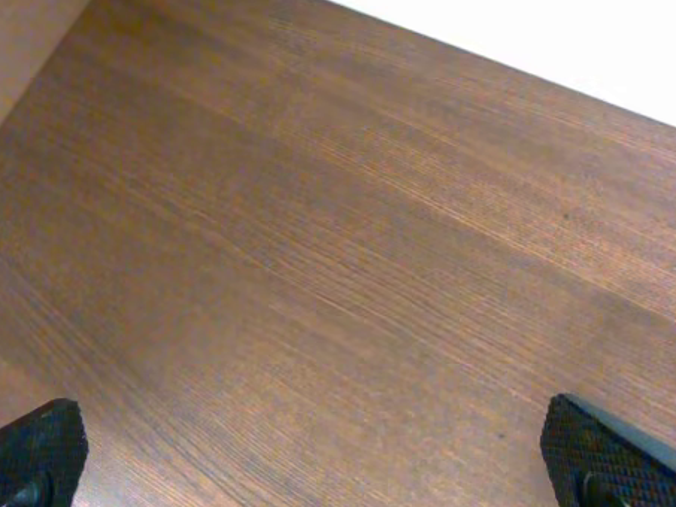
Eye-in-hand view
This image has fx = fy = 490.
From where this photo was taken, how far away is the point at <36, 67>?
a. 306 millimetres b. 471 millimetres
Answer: b
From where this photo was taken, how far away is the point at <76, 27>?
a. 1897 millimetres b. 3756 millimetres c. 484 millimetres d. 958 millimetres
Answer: c
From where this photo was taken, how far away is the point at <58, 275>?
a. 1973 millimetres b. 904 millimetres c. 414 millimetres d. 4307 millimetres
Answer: c
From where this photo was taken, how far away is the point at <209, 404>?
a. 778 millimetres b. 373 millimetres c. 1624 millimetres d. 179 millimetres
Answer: b
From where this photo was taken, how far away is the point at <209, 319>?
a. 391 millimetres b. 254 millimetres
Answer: a
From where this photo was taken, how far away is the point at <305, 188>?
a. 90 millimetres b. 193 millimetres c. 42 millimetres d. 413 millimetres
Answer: d
